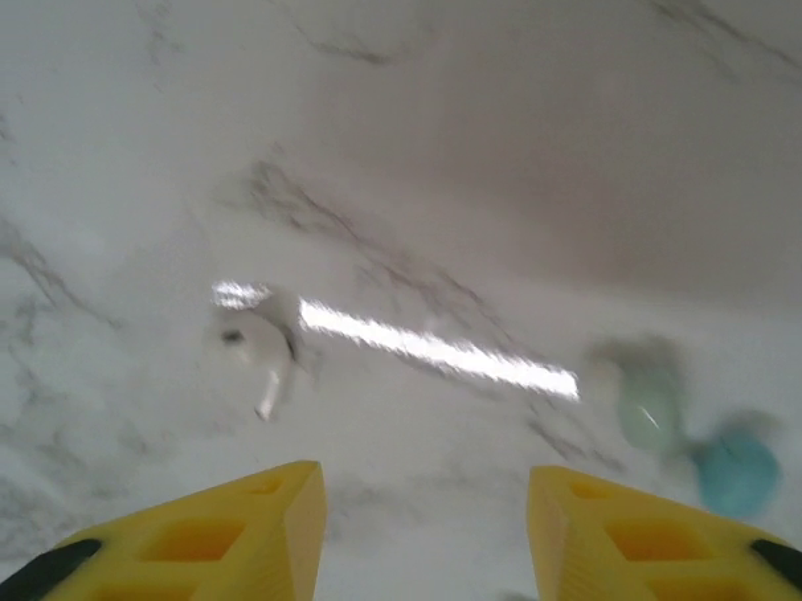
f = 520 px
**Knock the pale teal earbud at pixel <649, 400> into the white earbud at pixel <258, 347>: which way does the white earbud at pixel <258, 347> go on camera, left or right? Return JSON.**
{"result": "left"}

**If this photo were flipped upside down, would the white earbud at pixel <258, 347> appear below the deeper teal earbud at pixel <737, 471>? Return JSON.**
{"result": "yes"}

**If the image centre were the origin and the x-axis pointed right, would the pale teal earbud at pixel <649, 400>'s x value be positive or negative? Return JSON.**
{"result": "positive"}

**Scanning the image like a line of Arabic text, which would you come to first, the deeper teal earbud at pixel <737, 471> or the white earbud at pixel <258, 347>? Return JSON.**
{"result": "the deeper teal earbud"}

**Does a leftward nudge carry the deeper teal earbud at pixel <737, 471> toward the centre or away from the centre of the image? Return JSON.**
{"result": "toward the centre"}

